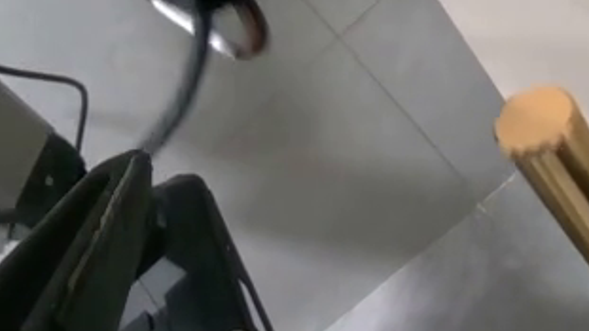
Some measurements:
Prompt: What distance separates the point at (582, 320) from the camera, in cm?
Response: 74.4 centimetres

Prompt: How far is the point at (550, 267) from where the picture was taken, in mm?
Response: 807 millimetres

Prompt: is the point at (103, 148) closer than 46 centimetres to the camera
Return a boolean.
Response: False

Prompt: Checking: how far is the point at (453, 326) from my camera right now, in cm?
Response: 87.8 centimetres

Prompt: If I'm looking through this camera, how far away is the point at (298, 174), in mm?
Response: 818 millimetres

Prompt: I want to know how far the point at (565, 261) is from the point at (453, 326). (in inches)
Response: 7.3 inches

